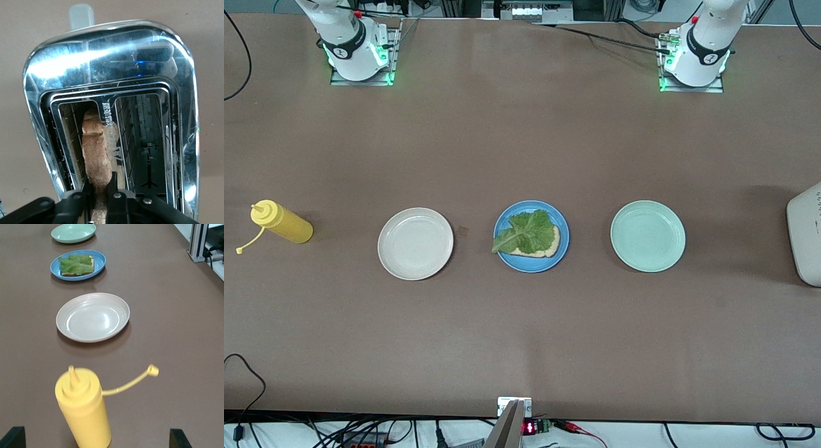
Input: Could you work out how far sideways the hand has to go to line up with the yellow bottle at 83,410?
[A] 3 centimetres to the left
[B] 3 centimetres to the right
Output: [A] 3 centimetres to the left
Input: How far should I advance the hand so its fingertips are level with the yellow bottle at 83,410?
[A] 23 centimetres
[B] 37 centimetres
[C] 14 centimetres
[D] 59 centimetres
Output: [C] 14 centimetres
